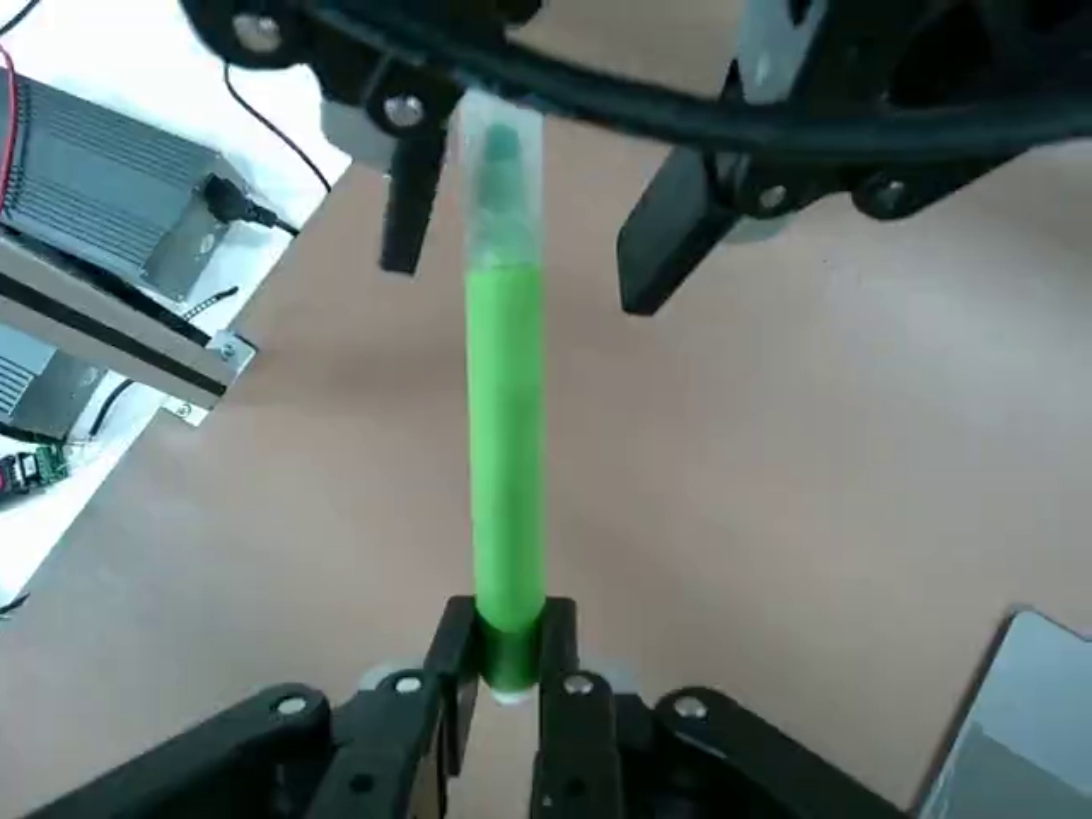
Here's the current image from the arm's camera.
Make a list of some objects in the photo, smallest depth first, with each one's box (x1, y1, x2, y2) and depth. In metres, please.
gray flat panel: [921, 611, 1092, 819]; 0.411 m
gray metal power supply: [0, 324, 102, 439]; 0.506 m
gray metal power supply: [0, 77, 246, 300]; 0.527 m
green circuit board: [36, 445, 70, 486]; 0.533 m

